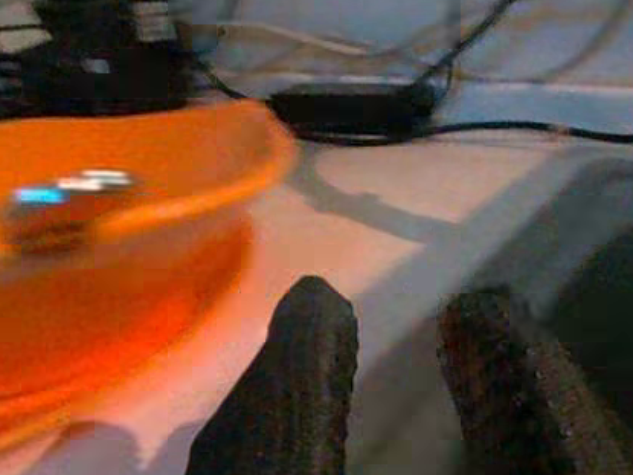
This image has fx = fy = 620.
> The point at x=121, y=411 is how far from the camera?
It's roughly 0.189 m from the lens.
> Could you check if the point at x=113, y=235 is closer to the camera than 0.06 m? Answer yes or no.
No.
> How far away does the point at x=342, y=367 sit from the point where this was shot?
0.081 m.
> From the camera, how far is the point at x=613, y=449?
Maybe 0.061 m.
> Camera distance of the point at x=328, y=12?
Estimated at 0.528 m.
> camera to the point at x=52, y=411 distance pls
About 0.186 m from the camera.
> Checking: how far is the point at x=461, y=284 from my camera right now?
I'd estimate 0.251 m.
